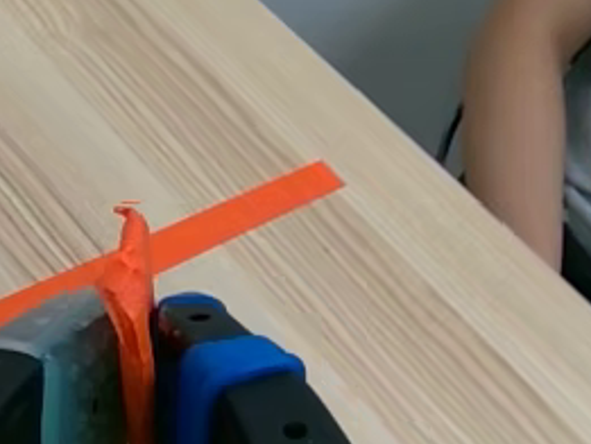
Prompt: Is the camera closer to the spot at pixel x=84, y=381 than to the spot at pixel x=322, y=309? Return a boolean.
Response: true

Prompt: How far is the spot at pixel x=472, y=427 from the spot at pixel x=84, y=381? Roughly is fine. Tell me briefly.
Response: It's about 296 mm.

Prompt: At what distance from the camera does the spot at pixel x=383, y=100 appear? Roughly is fine. Tell me briefly.
Response: Somewhere near 1053 mm.

Prompt: How far into the scene is the spot at pixel x=472, y=427, counting from the camera? Roughly is fine. Tell me briefly.
Response: I'd say 378 mm.

Prompt: Camera distance of the spot at pixel x=388, y=211? Roughly is fine. Tell me briefly.
Response: Approximately 452 mm.

Prompt: Find the distance between the spot at pixel x=476, y=171 and the spot at pixel x=322, y=309. Roughly is fine. Tell me briefly.
Response: Approximately 346 mm.

